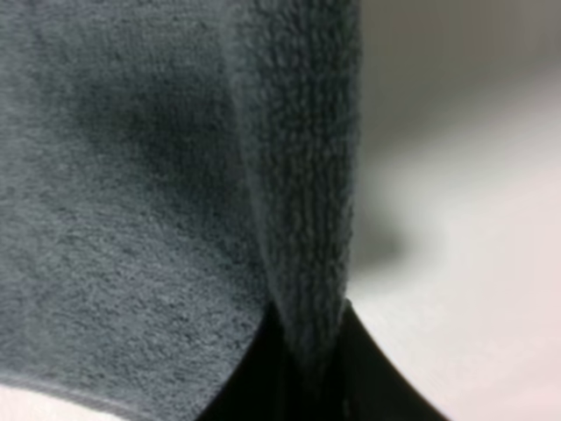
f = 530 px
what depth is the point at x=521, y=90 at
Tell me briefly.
13.9 cm, roughly.

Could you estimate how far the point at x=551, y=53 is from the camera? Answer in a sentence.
Its depth is about 13.6 cm.

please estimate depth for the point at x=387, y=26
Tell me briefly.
Approximately 13.4 cm.

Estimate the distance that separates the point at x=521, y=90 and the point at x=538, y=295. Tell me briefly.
Best guess: 6.2 cm.

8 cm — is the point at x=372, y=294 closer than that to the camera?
No.

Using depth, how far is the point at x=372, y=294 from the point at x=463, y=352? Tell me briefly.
~3.5 cm

